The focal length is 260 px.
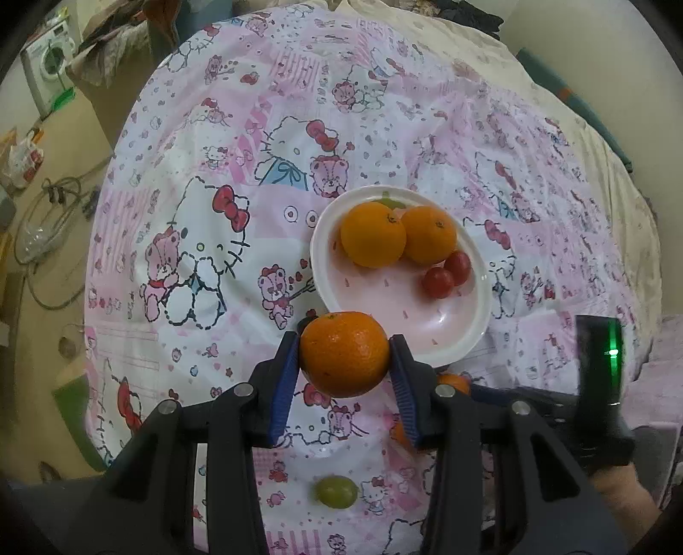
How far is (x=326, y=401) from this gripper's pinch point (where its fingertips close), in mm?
96

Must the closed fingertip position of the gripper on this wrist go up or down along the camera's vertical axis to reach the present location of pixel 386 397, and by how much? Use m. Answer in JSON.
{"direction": "down", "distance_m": 0.073}

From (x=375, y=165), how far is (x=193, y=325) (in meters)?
0.262

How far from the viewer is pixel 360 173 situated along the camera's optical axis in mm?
290

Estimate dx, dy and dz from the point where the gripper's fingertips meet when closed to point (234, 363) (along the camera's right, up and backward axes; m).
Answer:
(-0.083, -0.034, -0.052)

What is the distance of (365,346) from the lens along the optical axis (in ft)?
0.335

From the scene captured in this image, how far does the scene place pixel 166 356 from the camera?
159mm

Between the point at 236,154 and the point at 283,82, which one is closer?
the point at 236,154

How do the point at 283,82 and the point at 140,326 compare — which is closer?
the point at 140,326

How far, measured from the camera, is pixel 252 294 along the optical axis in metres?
0.208

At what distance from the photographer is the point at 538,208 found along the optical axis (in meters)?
0.347

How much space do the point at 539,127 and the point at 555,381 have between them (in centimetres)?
71.9

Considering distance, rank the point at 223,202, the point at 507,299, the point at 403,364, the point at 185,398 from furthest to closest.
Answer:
the point at 507,299 > the point at 223,202 > the point at 185,398 > the point at 403,364

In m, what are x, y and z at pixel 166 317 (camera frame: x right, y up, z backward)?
(-0.139, -0.034, -0.171)

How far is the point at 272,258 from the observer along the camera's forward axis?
22.2 cm

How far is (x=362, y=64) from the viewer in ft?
1.206

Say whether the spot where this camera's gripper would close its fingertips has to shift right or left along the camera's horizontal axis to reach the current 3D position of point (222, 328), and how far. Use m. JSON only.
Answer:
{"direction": "left", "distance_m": 0.095}

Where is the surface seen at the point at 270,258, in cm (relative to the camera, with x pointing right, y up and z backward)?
(-6.3, 1.3, -22.1)

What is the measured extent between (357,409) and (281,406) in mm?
147

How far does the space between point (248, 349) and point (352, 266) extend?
0.123m

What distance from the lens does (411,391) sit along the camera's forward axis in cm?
7.7

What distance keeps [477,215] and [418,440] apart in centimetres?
32.6

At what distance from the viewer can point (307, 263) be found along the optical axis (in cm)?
23.1

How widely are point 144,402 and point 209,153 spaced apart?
24.0cm

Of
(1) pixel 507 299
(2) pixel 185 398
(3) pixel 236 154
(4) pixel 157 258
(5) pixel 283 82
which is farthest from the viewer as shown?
(5) pixel 283 82

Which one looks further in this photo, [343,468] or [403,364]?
[343,468]

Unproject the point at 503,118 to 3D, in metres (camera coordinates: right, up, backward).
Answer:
(0.379, 0.370, -0.457)
